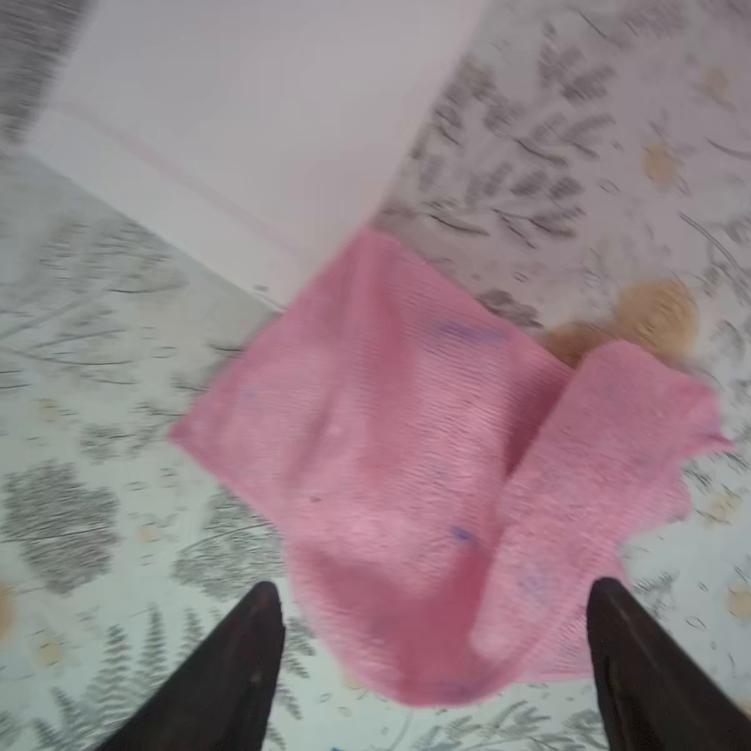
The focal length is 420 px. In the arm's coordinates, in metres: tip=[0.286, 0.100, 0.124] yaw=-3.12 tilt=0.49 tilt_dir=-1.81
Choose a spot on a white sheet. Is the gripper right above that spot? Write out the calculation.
White sheet: at (255, 117)
Where the gripper would land: (405, 482)
Offset right in the picture ≈ -0.072 m
Offset up in the picture ≈ 0.163 m
Picture right, in the arm's axes = (cos(yaw), sin(yaw)) = (cos(-3.12), sin(-3.12)) = (-1.000, -0.022)
Picture up, in the arm's axes = (-sin(yaw), cos(yaw)) = (0.022, -1.000)
Move = offset right * picture right + offset up * picture up = -0.072 * (-1.000, -0.022) + 0.163 * (0.022, -1.000) = (0.076, -0.161) m
Target = tip + move = (0.286, 0.100) + (0.076, -0.161) = (0.362, -0.061) m
Length of the move = sqrt(0.076^2 + (-0.161)^2) = 0.178 m
Lined up (within 0.02 m)? 0.178 >= 0.02, so no
